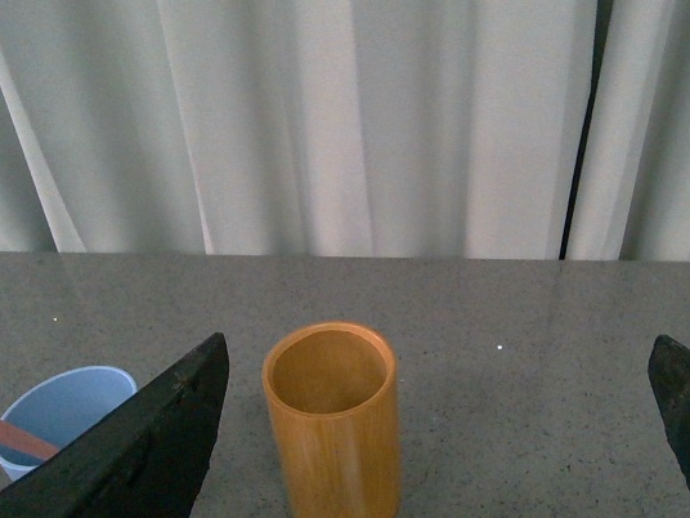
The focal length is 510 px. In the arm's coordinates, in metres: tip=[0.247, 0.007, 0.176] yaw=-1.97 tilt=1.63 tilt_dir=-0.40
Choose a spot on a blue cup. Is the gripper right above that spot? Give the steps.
Blue cup: at (62, 414)
Spot straight below the gripper: below the picture
Error right in the picture: about -0.227 m
Error up in the picture: about 0.166 m
Picture right, in the arm's axes = (cos(yaw), sin(yaw)) = (cos(-1.97), sin(-1.97)) = (-0.389, -0.921)
Picture up, in the arm's axes = (-sin(yaw), cos(yaw)) = (0.921, -0.389)
Move = error right * picture right + error up * picture up = -0.227 * (-0.389, -0.921) + 0.166 * (0.921, -0.389) = (0.241, 0.144) m
Goal = tip + move = (0.247, 0.007) + (0.241, 0.144) = (0.488, 0.151) m
Distance to move = sqrt(0.241^2 + 0.144^2) = 0.281 m
Lined up (within 0.02 m)? 0.281 >= 0.02, so no
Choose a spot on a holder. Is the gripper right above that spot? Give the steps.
Holder: at (332, 424)
Spot straight below the gripper: below the picture
Error right in the picture: about -0.041 m
Error up in the picture: about 0.117 m
Picture right, in the arm's axes = (cos(yaw), sin(yaw)) = (cos(-1.97), sin(-1.97)) = (-0.389, -0.921)
Picture up, in the arm's axes = (-sin(yaw), cos(yaw)) = (0.921, -0.389)
Move = error right * picture right + error up * picture up = -0.041 * (-0.389, -0.921) + 0.117 * (0.921, -0.389) = (0.124, -0.008) m
Goal = tip + move = (0.247, 0.007) + (0.124, -0.008) = (0.371, -0.001) m
Distance to move = sqrt(0.124^2 + (-0.008)^2) = 0.124 m
Lined up (within 0.02 m)? 0.124 >= 0.02, so no
